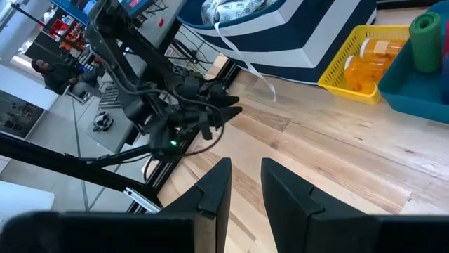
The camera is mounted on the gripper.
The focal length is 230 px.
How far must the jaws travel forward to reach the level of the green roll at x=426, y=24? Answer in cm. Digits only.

28.9

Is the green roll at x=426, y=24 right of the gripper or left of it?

right

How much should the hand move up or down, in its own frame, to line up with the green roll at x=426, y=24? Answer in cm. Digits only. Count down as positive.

-8.2

